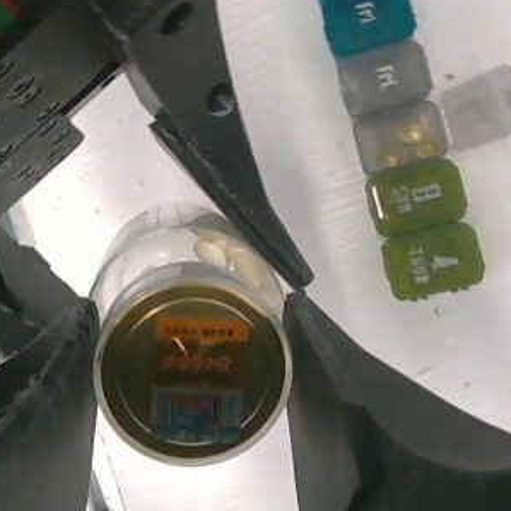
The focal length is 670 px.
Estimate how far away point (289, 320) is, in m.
0.135
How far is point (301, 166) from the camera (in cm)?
33.5
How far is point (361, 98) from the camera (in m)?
0.307
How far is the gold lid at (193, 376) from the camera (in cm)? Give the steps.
Actual size ≈ 3.6 cm
Endpoints: (193, 282), (193, 460)
Size in the image = 460 − 282 = 178 px
Distance = focal length × actual size / size in the image = 670 × 3.6 / 178 = 13.6 cm
